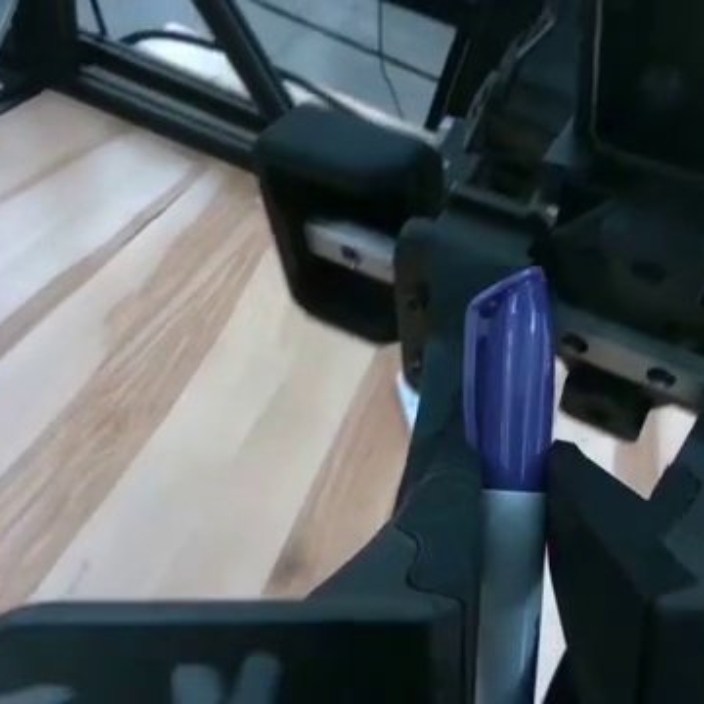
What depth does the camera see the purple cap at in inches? 4.0 inches
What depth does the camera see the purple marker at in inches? 4.1 inches
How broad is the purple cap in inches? 0.6 inches
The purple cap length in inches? 1.4 inches
